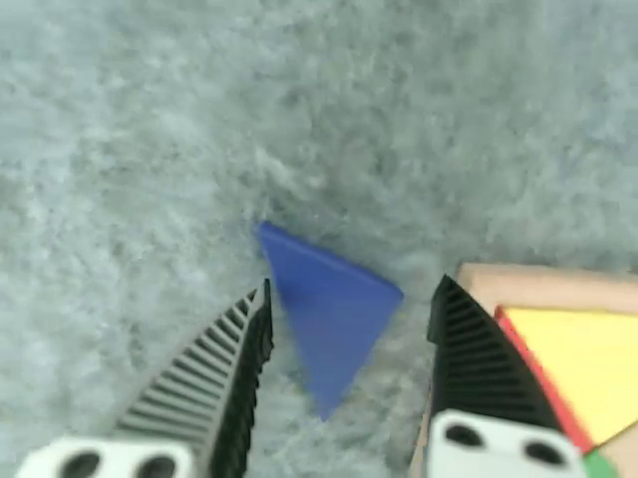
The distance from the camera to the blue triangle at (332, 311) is 0.130 m.
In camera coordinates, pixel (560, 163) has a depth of 0.128 m.
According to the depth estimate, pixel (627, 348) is 0.140 m from the camera.
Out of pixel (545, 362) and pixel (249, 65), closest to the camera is pixel (249, 65).
